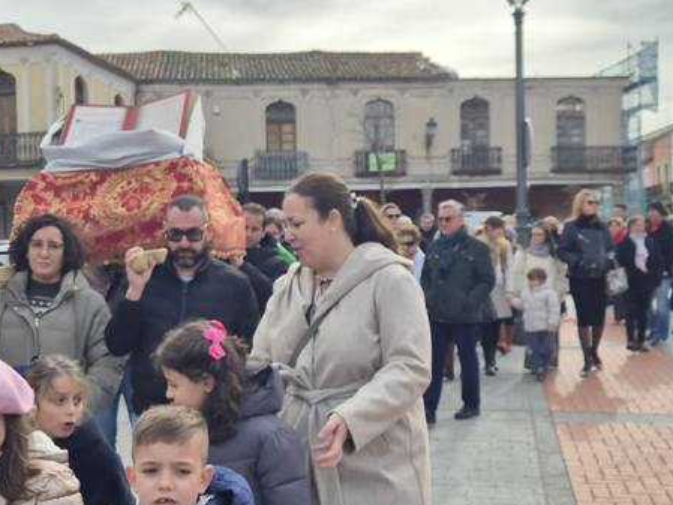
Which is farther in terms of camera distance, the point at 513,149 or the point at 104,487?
the point at 513,149

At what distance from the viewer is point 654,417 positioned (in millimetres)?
8460

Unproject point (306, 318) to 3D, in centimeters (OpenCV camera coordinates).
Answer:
(-10, 22, 316)

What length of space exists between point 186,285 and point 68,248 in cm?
58

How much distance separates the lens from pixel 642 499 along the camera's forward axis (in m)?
6.04

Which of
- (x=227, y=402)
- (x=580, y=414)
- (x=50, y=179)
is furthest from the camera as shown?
(x=580, y=414)

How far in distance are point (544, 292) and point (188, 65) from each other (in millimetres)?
36864

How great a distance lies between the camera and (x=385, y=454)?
292cm

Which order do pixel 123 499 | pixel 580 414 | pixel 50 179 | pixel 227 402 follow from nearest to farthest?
pixel 227 402
pixel 123 499
pixel 50 179
pixel 580 414

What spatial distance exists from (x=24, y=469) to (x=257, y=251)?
5.23m

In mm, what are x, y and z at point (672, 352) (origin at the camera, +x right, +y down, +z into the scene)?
(4166, 1265, 12337)

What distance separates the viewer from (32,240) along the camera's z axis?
13.8ft

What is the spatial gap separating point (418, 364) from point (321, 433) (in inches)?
15.4

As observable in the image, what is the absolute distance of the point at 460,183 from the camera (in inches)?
1710

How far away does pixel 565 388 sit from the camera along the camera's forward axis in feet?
32.9

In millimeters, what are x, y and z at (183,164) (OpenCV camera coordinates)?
(-817, -469, 5057)

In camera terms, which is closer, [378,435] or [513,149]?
[378,435]

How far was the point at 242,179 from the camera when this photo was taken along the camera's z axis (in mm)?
9782

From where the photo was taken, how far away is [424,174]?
42995mm

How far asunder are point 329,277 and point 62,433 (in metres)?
0.99

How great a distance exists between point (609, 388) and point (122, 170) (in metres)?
6.39

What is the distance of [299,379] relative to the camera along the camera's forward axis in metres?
3.06

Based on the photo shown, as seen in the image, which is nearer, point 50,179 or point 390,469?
point 390,469
